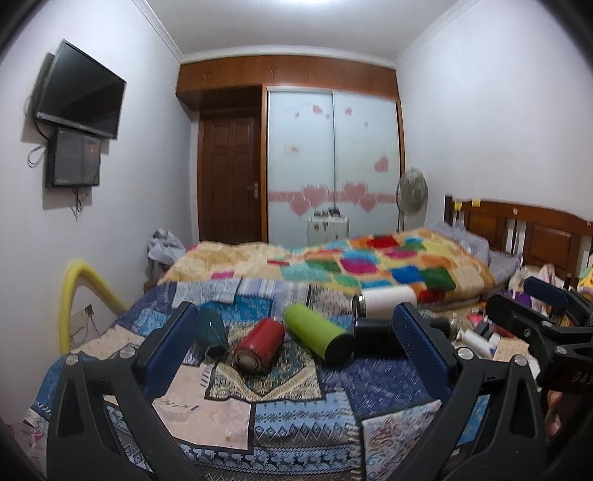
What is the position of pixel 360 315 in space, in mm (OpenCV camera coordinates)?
(136, 158, 460)

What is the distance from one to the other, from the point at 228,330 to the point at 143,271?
1.589 metres

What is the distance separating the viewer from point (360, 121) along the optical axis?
7.286 ft

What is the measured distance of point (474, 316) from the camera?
721mm

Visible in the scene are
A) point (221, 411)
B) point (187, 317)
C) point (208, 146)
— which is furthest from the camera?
point (208, 146)

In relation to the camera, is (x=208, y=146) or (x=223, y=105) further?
(x=208, y=146)

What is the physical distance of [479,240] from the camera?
1.085 metres

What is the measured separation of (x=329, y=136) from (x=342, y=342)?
228.9 cm

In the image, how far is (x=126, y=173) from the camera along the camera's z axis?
4.397 ft

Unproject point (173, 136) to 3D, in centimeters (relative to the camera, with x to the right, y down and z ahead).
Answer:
(-136.8, -115.3, 211.4)

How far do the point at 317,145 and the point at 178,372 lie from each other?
2334mm

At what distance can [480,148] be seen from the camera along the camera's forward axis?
1.155 metres

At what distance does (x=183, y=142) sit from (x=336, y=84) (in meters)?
1.945

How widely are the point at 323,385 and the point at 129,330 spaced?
1.950ft

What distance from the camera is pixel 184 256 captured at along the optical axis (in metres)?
0.937

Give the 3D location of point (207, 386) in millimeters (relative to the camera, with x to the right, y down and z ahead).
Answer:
(-141, 231, 293)

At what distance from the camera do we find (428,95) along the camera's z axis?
64.13 inches

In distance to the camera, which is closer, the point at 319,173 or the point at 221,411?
the point at 221,411

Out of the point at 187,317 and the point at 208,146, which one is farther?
the point at 208,146

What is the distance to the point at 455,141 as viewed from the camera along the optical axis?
4.664ft

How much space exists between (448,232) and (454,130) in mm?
891

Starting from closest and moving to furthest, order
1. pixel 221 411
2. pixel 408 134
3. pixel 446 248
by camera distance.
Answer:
pixel 221 411, pixel 446 248, pixel 408 134

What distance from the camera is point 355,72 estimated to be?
81.79 inches
